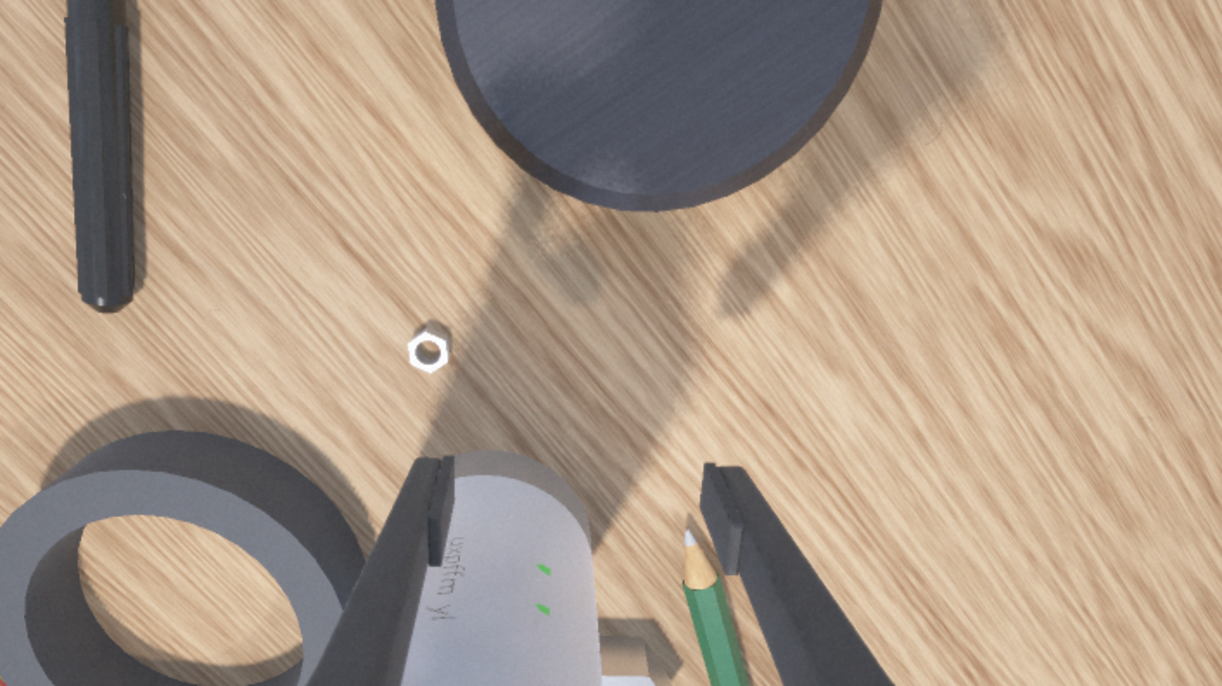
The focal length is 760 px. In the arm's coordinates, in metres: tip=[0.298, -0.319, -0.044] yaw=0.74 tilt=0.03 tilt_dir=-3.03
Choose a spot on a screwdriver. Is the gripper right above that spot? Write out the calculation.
Screwdriver: at (101, 133)
Where the gripper would land: (572, 385)
Error right in the picture ≈ -0.111 m
Error up in the picture ≈ 0.062 m
Picture right, in the arm's axes = (cos(yaw), sin(yaw)) = (cos(0.74), sin(0.74)) = (0.738, 0.674)
Picture up, in the arm's axes = (-sin(yaw), cos(yaw)) = (-0.674, 0.738)
Move = error right × picture right + error up × picture up = -0.111 × (0.738, 0.674) + 0.062 × (-0.674, 0.738) = (-0.124, -0.029) m
New position = tip + move = (0.298, -0.319) + (-0.124, -0.029) = (0.174, -0.348) m
Length of the move = √((-0.124)² + (-0.029)²) = 0.127 m
Lined up (within 0.02 m)? 0.127 ≥ 0.02, so no
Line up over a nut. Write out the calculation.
Nut: at (420, 358)
Where the gripper would land: (572, 385)
Error right in the picture ≈ -0.040 m
Error up in the picture ≈ 0.007 m
Picture right, in the arm's axes = (cos(yaw), sin(yaw)) = (cos(0.74), sin(0.74)) = (0.738, 0.674)
Picture up, in the arm's axes = (-sin(yaw), cos(yaw)) = (-0.674, 0.738)
Move = error right × picture right + error up × picture up = -0.040 × (0.738, 0.674) + 0.007 × (-0.674, 0.738) = (-0.034, -0.022) m
New position = tip + move = (0.298, -0.319) + (-0.034, -0.022) = (0.264, -0.341) m
Length of the move = √((-0.034)² + (-0.022)²) = 0.040 m
Lined up before moving (within 0.02 m)? 0.040 ≥ 0.02, so no
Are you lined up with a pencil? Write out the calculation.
Pencil: at (723, 659)
Where the gripper would land: (572, 385)
Error right in the picture ≈ 0.047 m
Error up in the picture ≈ -0.078 m
Picture right, in the arm's axes = (cos(yaw), sin(yaw)) = (cos(0.74), sin(0.74)) = (0.738, 0.674)
Picture up, in the arm's axes = (-sin(yaw), cos(yaw)) = (-0.674, 0.738)
Move = error right × picture right + error up × picture up = 0.047 × (0.738, 0.674) + (-0.078) × (-0.674, 0.738) = (0.087, -0.026) m
New position = tip + move = (0.298, -0.319) + (0.087, -0.026) = (0.385, -0.345) m
Length of the move = √(0.087² + (-0.026)²) = 0.091 m
Lined up (within 0.02 m)? 0.091 ≥ 0.02, so no
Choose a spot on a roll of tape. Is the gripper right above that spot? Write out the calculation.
Roll of tape: at (94, 669)
Where the gripper would land: (572, 385)
Error right in the picture ≈ -0.138 m
Error up in the picture ≈ -0.092 m
Picture right, in the arm's axes = (cos(yaw), sin(yaw)) = (cos(0.74), sin(0.74)) = (0.738, 0.674)
Picture up, in the arm's axes = (-sin(yaw), cos(yaw)) = (-0.674, 0.738)
Move = error right × picture right + error up × picture up = -0.138 × (0.738, 0.674) + (-0.092) × (-0.674, 0.738) = (-0.040, -0.161) m
New position = tip + move = (0.298, -0.319) + (-0.040, -0.161) = (0.258, -0.480) m
Length of the move = √((-0.040)² + (-0.161)²) = 0.166 m
Lined up (within 0.02 m)? 0.166 ≥ 0.02, so no
